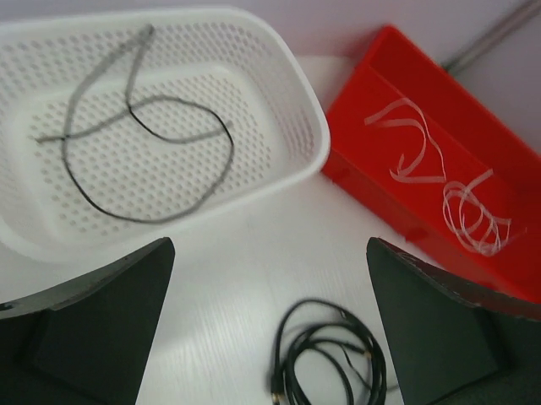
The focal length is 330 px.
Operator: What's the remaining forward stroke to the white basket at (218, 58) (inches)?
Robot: 14.8 in along the approach axis.
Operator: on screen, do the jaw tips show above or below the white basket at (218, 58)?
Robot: In the shot, the jaw tips are below the white basket at (218, 58).
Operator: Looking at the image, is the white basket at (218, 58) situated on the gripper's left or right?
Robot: Left, I think.
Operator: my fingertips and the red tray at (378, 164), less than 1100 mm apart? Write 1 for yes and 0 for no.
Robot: 1
